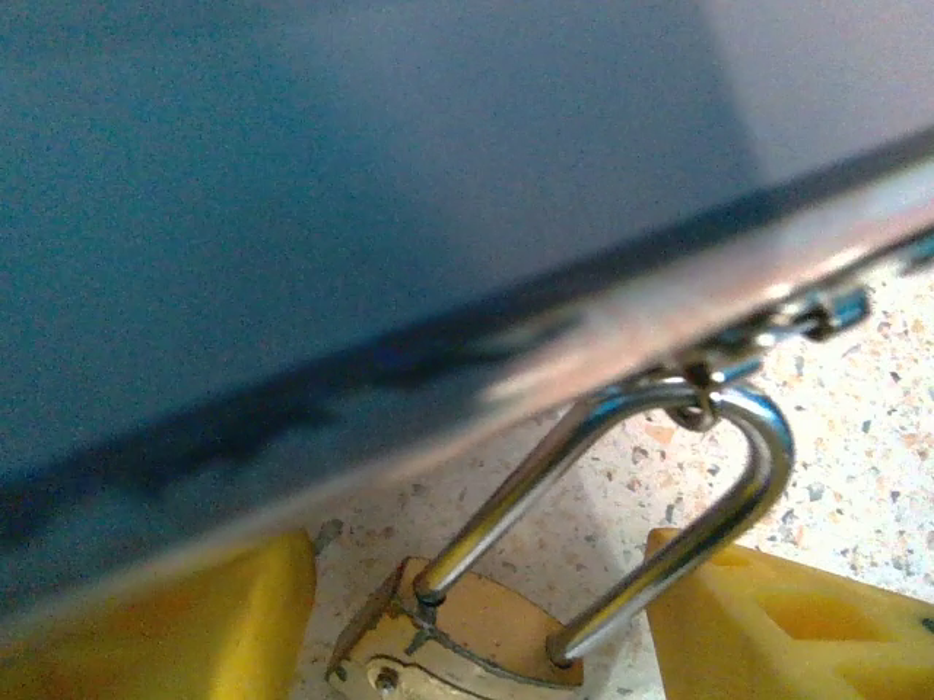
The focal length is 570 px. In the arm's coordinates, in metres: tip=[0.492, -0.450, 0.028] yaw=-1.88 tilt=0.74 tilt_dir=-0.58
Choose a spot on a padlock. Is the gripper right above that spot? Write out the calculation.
Padlock: pixel (475, 664)
Spot straight below the gripper: (474, 557)
Error right in the picture ≈ -0.003 m
Error up in the picture ≈ -0.013 m
Picture right, in the arm's axes = (cos(yaw), sin(yaw)) = (cos(-1.88), sin(-1.88)) = (-0.304, -0.953)
Picture up, in the arm's axes = (-sin(yaw), cos(yaw)) = (0.953, -0.304)
Move = error right * picture right + error up * picture up = -0.003 * (-0.304, -0.953) + (-0.013) * (0.953, -0.304) = (-0.011, 0.007) m
Goal = tip + move = (0.492, -0.450) + (-0.011, 0.007) = (0.481, -0.443) m
Distance to move = sqrt((-0.011)^2 + 0.007^2) = 0.013 m
Lined up (within 0.02 m)? 0.013 < 0.02, so yes
